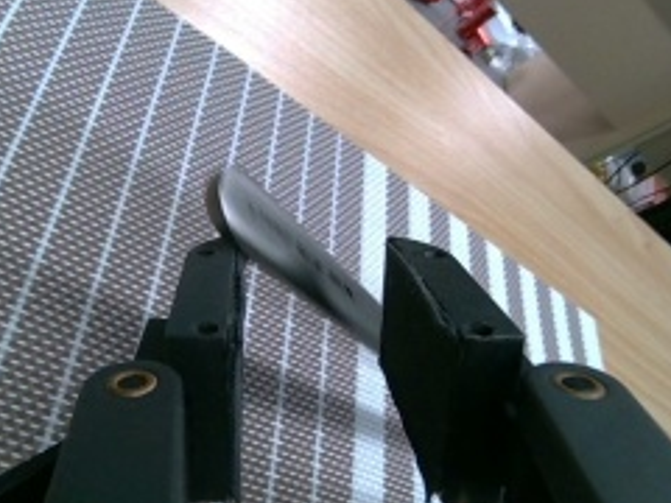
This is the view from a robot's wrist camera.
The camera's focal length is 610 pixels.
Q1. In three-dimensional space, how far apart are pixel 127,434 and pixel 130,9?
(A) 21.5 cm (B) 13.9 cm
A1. (B) 13.9 cm

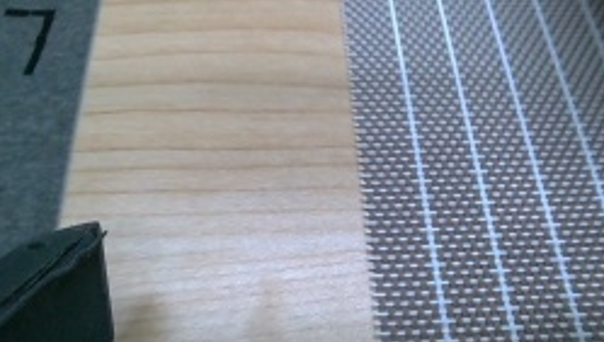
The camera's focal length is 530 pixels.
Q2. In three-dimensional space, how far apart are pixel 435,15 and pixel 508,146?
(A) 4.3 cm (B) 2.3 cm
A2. (A) 4.3 cm

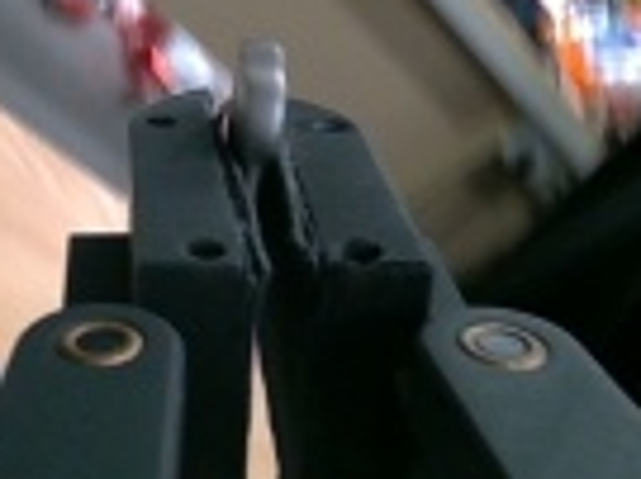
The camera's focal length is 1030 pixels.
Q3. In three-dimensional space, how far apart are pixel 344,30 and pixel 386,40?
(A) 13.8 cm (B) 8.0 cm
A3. (B) 8.0 cm

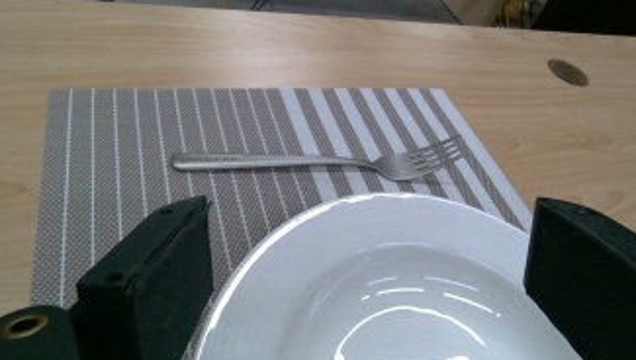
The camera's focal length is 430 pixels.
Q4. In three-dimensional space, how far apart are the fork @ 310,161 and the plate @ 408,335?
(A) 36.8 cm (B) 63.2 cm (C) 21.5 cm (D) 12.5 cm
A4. (D) 12.5 cm

